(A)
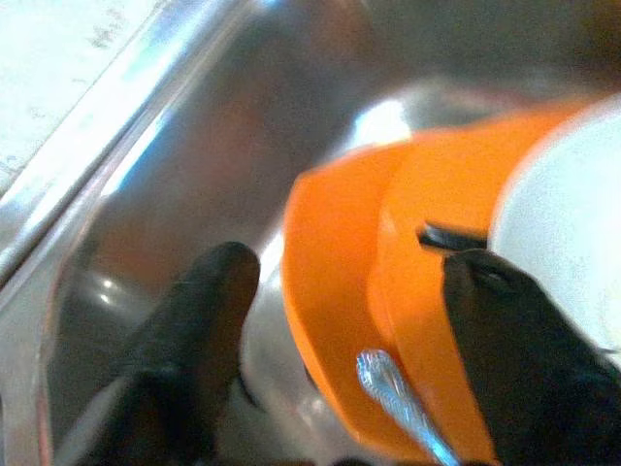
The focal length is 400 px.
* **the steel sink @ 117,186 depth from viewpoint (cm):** 26
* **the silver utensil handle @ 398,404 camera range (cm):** 18
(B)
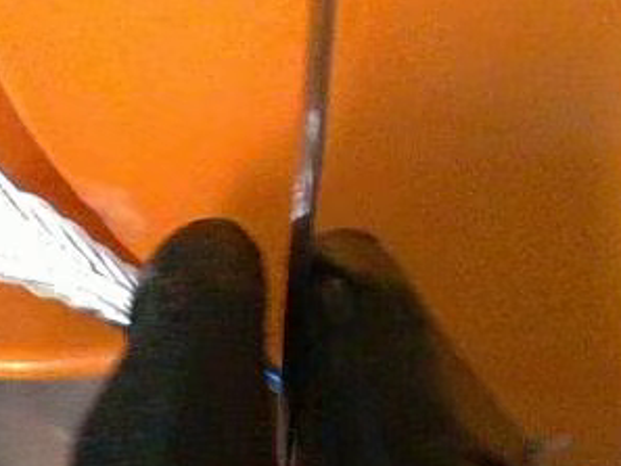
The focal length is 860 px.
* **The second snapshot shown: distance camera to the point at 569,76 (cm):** 12
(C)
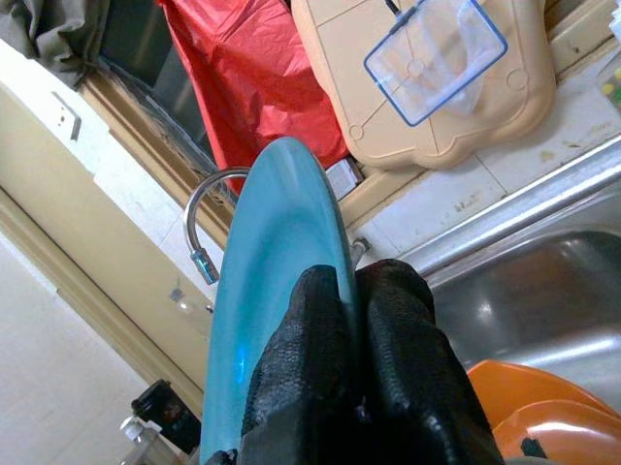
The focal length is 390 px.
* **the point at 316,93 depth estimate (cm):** 58
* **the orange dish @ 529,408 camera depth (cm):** 38
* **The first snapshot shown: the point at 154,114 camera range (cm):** 27
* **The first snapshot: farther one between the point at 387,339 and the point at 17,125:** point at 17,125
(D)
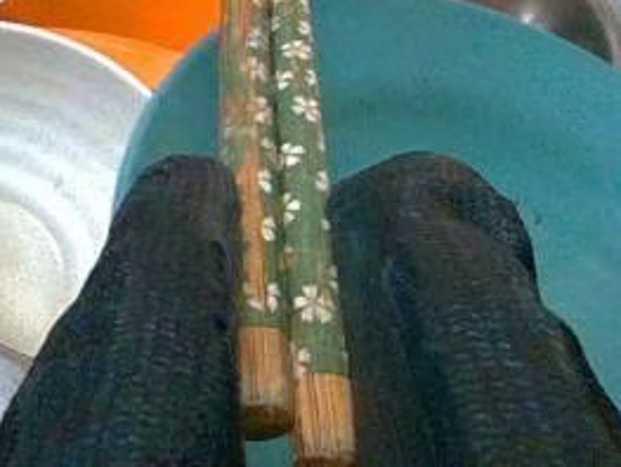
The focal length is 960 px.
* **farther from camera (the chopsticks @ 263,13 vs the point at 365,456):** chopsticks @ 263,13
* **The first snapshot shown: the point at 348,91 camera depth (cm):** 32
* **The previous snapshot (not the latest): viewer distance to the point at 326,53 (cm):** 52
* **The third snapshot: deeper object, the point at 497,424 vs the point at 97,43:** point at 97,43
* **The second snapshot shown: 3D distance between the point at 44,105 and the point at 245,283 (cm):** 10
